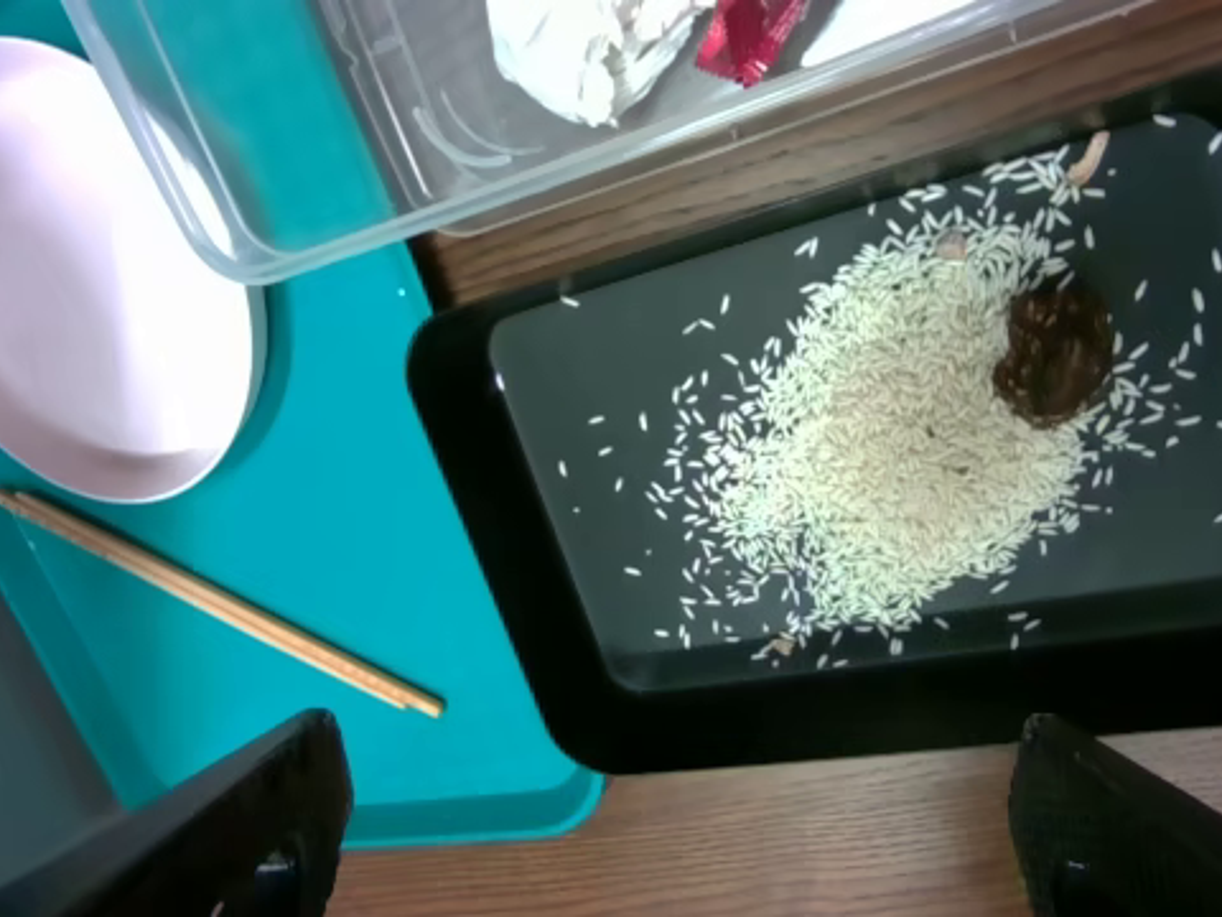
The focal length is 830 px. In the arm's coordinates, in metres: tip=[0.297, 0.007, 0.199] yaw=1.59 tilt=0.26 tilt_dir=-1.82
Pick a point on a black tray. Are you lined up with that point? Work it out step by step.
Black tray: pixel (1210, 620)
Spot straight below the gripper: (827, 352)
Gap right in the image: about 0.135 m
Gap up in the image: about -0.083 m
Image right, in the arm's axes = (cos(yaw), sin(yaw)) = (cos(1.59), sin(1.59)) = (-0.019, 1.000)
Image up, in the arm's axes = (-sin(yaw), cos(yaw)) = (-1.000, -0.019)
Move = gap right * image right + gap up * image up = 0.135 * (-0.019, 1.000) + (-0.083) * (-1.000, -0.019) = (0.080, 0.137) m
New position = tip + move = (0.297, 0.007) + (0.080, 0.137) = (0.377, 0.144) m
Length of the move = sqrt(0.080^2 + 0.137^2) = 0.159 m
Lined up (within 0.02 m)? 0.159 >= 0.02, so no
